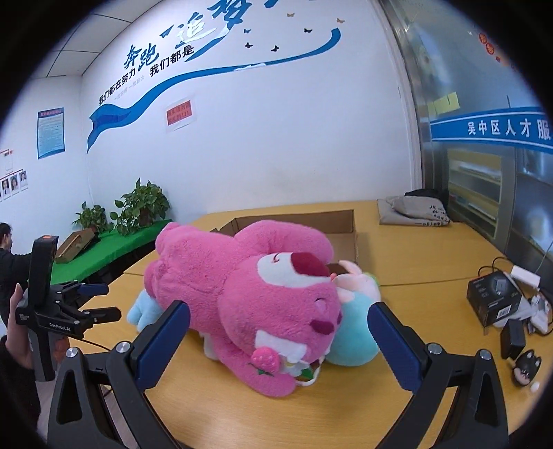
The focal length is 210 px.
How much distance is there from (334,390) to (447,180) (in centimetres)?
107.7

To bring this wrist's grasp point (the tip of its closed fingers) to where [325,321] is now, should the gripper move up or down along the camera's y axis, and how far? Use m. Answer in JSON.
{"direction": "down", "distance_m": 0.046}

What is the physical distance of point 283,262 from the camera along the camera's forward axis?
239mm

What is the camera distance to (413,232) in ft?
2.124

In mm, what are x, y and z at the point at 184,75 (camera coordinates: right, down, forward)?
(-650, -1143, 1038)

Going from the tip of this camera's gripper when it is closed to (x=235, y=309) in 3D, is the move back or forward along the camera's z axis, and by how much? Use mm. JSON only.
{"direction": "forward", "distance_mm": 82}

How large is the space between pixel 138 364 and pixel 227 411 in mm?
258

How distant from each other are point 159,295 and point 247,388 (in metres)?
0.190

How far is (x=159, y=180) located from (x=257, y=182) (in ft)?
2.721

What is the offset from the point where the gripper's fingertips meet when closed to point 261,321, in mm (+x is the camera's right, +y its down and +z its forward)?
(-17, 43, 66)

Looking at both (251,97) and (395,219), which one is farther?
(251,97)

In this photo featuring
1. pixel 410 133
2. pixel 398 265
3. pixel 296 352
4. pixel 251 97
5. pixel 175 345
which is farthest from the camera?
pixel 251 97

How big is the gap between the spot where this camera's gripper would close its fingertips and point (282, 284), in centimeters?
8.6

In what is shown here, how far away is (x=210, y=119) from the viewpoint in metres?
1.149

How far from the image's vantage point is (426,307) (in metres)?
0.334

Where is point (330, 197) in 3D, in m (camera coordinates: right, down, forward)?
(0.304, -0.241, 1.186)

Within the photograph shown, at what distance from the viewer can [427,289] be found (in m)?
0.381

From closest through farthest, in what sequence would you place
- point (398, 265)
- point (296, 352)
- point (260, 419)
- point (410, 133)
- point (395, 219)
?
point (296, 352), point (260, 419), point (398, 265), point (395, 219), point (410, 133)

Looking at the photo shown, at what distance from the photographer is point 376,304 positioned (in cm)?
10.0

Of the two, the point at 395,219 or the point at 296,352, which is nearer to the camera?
the point at 296,352

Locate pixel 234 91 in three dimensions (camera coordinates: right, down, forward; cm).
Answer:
(-26.5, -89.5, 104.1)

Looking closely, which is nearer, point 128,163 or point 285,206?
point 285,206

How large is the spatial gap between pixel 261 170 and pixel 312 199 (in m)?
0.352

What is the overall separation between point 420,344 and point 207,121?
144.9 centimetres

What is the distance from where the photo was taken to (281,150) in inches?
44.87

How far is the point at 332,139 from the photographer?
1045 mm

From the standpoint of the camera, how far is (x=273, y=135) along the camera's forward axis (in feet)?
3.651
